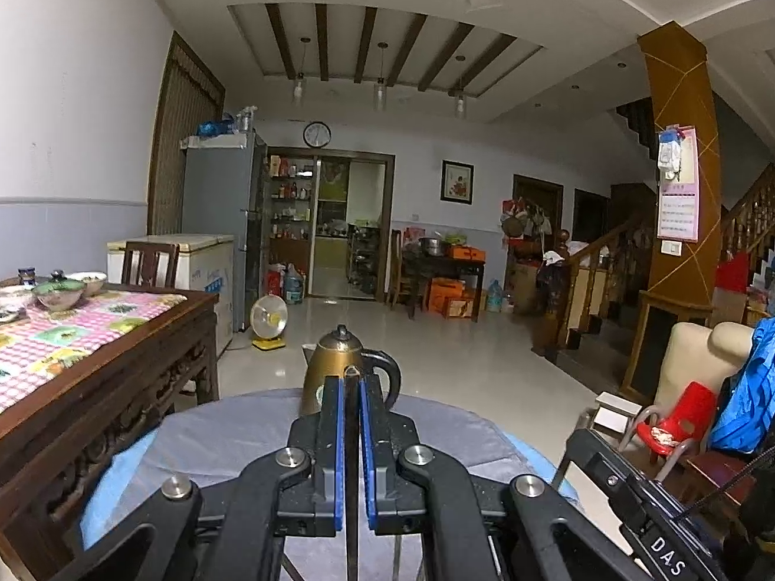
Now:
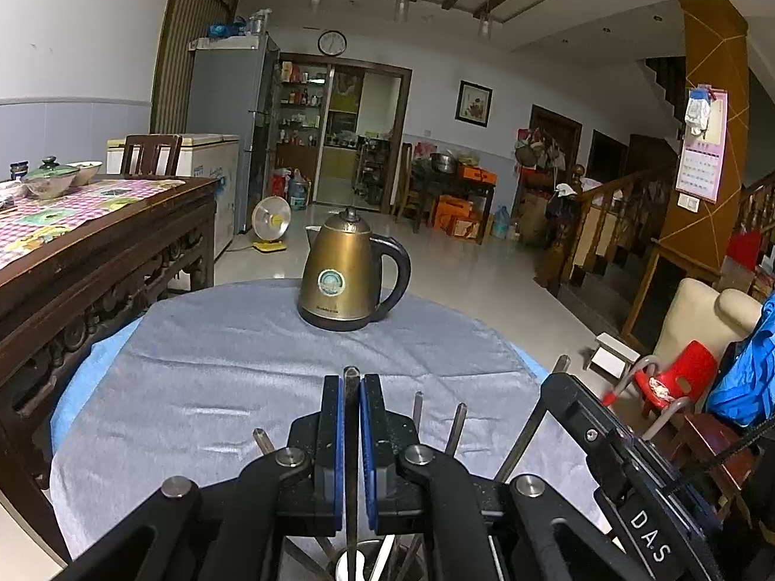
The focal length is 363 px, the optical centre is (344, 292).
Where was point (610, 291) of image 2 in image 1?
[607, 349]
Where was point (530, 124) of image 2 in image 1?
[513, 194]
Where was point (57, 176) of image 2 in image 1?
[66, 291]
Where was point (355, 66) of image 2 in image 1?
[340, 156]
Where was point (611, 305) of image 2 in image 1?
[609, 361]
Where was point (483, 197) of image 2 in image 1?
[475, 275]
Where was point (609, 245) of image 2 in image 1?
[601, 302]
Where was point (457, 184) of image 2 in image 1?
[448, 265]
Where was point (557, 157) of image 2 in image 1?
[542, 223]
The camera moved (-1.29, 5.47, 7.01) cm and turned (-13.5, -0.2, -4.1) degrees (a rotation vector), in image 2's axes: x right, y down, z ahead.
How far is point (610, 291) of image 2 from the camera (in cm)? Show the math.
Same point in image 1: (607, 349)
Lens distortion: too large to triangulate
Depth ≈ 238.7 cm
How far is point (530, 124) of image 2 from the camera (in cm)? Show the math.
Same point in image 1: (513, 194)
Lens distortion: too large to triangulate
Depth ≈ 428.4 cm
